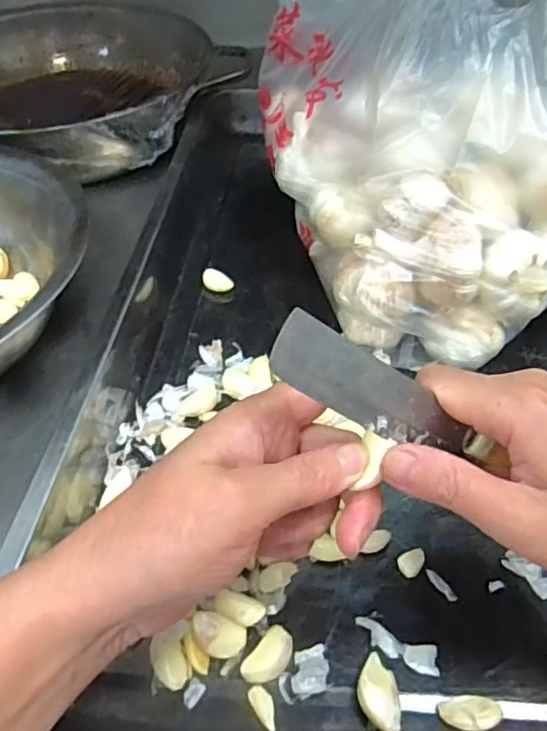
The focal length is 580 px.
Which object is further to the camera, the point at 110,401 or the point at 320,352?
the point at 110,401

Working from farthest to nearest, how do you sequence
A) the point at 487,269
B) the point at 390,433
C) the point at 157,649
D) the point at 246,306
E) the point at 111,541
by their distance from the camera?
1. the point at 246,306
2. the point at 487,269
3. the point at 157,649
4. the point at 390,433
5. the point at 111,541

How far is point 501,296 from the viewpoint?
36.9 cm

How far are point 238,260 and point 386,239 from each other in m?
0.16

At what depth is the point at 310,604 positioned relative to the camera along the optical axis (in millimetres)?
311

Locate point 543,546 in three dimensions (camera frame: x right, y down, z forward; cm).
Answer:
(10.0, 6.6, 21.1)

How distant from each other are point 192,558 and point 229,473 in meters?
0.03

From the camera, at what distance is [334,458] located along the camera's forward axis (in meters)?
0.23

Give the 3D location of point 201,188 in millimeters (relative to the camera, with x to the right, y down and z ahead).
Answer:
(-68, -172, 561)

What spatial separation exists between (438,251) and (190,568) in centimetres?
25.0

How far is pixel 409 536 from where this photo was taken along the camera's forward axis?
33.4 cm

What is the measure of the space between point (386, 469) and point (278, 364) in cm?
6.2

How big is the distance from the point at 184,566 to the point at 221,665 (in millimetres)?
125

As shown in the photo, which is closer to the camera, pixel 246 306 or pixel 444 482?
pixel 444 482

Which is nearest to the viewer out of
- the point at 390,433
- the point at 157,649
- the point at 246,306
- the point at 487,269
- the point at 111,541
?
the point at 111,541

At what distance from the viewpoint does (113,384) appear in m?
0.41

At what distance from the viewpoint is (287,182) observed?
0.43m

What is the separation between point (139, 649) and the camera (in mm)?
301

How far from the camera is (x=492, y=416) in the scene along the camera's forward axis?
0.22 m

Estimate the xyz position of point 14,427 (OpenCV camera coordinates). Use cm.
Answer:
(-17.1, 4.0, 40.5)

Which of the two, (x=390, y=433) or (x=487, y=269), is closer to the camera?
(x=390, y=433)

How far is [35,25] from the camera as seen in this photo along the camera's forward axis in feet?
2.12

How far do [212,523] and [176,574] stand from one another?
19mm
